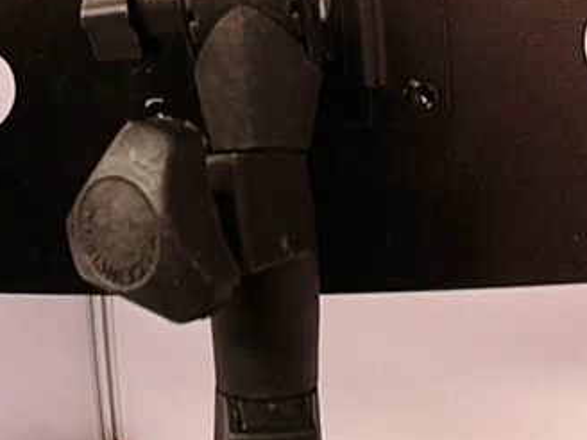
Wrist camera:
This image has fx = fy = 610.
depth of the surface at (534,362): 46.4 centimetres
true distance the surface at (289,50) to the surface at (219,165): 2.3 centimetres
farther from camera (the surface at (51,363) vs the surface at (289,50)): the surface at (51,363)
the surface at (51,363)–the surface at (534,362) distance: 66.9 centimetres
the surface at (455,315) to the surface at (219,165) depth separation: 42.1 centimetres
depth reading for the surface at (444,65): 13.4 centimetres
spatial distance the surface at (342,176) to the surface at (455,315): 40.2 centimetres
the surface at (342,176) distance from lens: 14.1 centimetres
